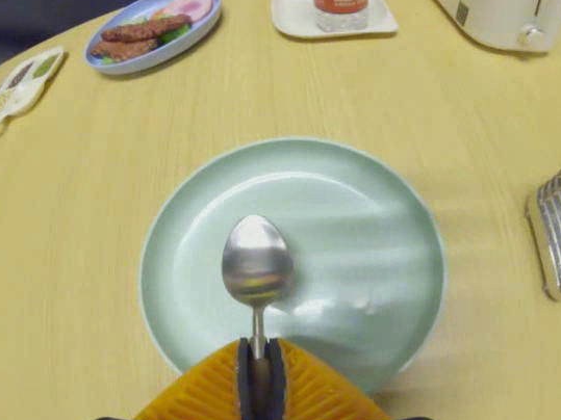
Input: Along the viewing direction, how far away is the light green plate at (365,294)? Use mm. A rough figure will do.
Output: 202 mm or so.
